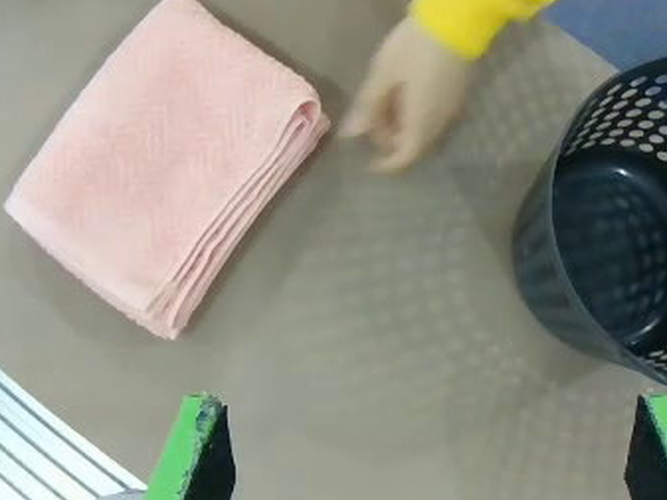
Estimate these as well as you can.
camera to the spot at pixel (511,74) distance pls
68 cm.

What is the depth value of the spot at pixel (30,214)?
59 cm.

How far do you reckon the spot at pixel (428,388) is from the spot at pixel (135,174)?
32 cm.

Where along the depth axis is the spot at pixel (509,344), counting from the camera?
64 cm.

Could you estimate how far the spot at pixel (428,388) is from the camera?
64 cm.

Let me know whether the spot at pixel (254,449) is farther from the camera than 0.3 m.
Yes.

